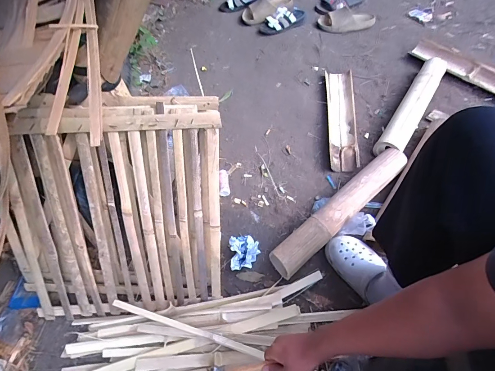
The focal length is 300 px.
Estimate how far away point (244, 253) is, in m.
0.803
